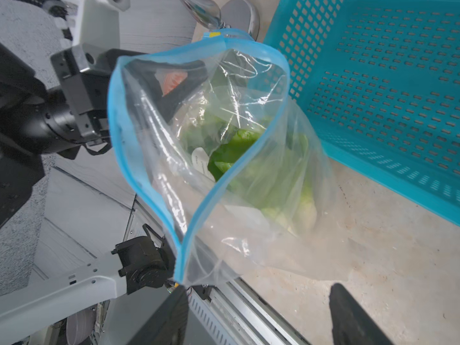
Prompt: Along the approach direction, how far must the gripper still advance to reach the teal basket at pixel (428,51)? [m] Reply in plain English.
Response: Along where the gripper points, the separation between its tips and the teal basket at pixel (428,51) is 0.249 m.

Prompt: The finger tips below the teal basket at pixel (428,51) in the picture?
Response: Yes.

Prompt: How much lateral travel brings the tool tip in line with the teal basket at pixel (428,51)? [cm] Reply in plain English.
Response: The left-right offset of the teal basket at pixel (428,51) with respect to the end effector is 21.4 cm to the right.

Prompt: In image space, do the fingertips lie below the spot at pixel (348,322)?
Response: No.

